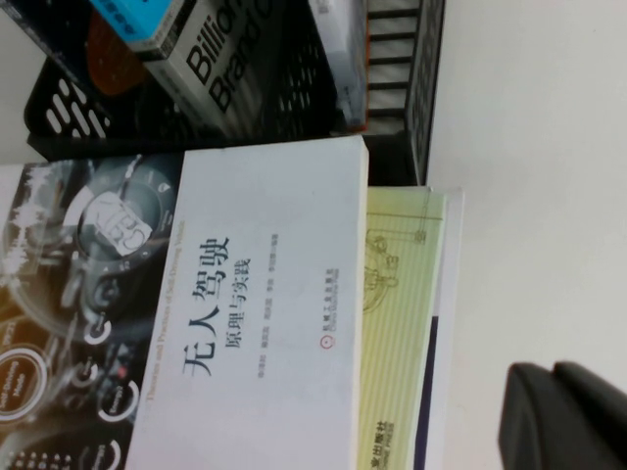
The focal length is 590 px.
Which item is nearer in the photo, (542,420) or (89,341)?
(542,420)

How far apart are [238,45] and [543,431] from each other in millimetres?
368

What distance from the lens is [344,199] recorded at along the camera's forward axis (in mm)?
302

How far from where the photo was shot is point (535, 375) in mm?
107

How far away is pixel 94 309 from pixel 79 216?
0.061m

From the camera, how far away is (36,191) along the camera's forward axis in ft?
1.171

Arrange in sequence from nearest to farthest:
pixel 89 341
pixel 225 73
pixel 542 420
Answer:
pixel 542 420 < pixel 89 341 < pixel 225 73

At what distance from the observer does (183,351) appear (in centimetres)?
28.9

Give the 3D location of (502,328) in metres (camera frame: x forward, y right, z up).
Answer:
(0.349, 0.111, -0.047)

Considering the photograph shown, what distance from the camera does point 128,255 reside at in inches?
12.66

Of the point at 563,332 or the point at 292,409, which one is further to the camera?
the point at 563,332

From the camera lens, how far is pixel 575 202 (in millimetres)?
370

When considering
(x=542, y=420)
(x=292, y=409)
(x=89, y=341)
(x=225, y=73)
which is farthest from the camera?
(x=225, y=73)

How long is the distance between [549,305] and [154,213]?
0.761 ft

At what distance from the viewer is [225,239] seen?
1.017ft

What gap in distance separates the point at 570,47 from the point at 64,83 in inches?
13.84

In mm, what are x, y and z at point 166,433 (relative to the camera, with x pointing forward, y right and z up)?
(274, -67, -85)

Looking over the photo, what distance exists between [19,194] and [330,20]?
0.689 feet

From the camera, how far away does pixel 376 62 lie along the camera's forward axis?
44.5 centimetres

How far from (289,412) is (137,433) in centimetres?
7.3

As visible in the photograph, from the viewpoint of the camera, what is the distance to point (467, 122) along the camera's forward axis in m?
0.413

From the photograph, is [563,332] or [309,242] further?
[563,332]

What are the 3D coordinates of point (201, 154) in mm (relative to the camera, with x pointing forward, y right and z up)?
(338, -63, 53)
